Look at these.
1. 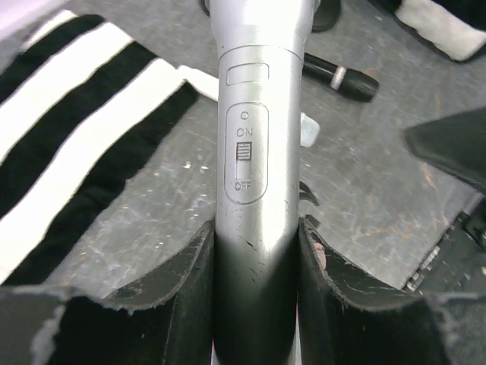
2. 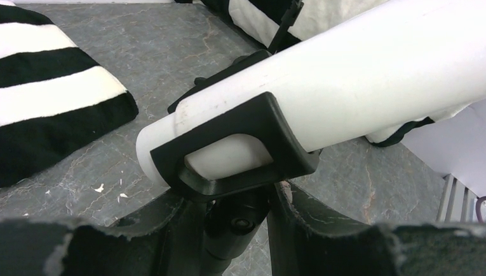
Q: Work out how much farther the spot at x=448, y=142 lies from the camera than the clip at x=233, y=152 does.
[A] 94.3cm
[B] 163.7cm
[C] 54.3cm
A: [C] 54.3cm
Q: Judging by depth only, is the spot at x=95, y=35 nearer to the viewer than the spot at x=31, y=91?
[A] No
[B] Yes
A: [A] No
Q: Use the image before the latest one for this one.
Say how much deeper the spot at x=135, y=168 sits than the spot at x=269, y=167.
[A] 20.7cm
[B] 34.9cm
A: [B] 34.9cm
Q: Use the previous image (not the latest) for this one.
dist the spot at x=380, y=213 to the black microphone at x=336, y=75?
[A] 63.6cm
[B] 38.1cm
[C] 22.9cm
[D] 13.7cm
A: [C] 22.9cm
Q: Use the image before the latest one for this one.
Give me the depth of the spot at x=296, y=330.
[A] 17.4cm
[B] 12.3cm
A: [B] 12.3cm
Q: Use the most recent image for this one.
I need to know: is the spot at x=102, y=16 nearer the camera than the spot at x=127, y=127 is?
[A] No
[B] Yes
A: [A] No
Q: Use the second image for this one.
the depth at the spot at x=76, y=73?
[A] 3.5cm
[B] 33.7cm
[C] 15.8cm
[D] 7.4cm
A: [B] 33.7cm
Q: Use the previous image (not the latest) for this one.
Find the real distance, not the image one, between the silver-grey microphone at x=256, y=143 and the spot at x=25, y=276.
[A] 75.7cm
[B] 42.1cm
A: [B] 42.1cm
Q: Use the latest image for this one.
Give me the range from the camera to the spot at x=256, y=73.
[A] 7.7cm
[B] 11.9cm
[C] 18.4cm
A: [A] 7.7cm
